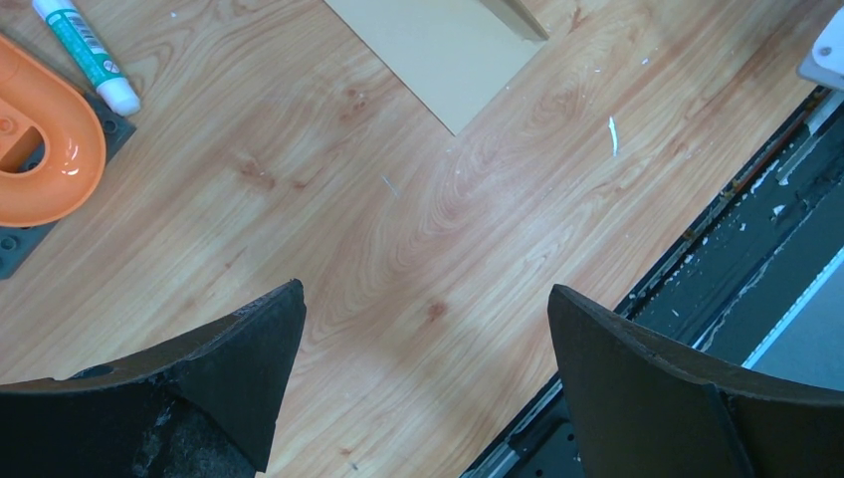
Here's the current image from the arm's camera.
Find: distance between gripper tips and the dark grey studded baseplate. Use metres. Reply in plain English.
Answer: approx 0.288 m
